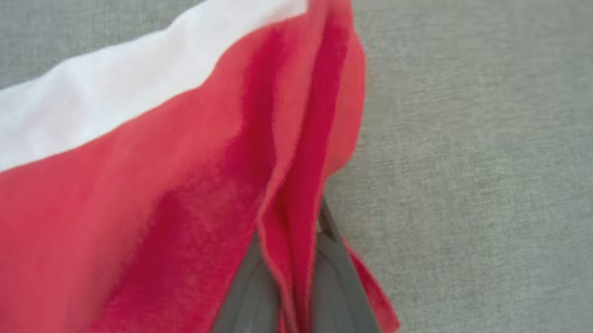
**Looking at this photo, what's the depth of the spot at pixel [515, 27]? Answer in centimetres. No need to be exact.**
15 centimetres

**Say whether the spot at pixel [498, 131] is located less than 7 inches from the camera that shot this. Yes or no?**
yes

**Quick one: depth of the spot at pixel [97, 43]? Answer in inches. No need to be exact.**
6 inches

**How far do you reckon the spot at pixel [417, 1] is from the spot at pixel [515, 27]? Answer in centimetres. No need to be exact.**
5 centimetres

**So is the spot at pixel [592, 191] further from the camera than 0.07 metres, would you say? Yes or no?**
yes

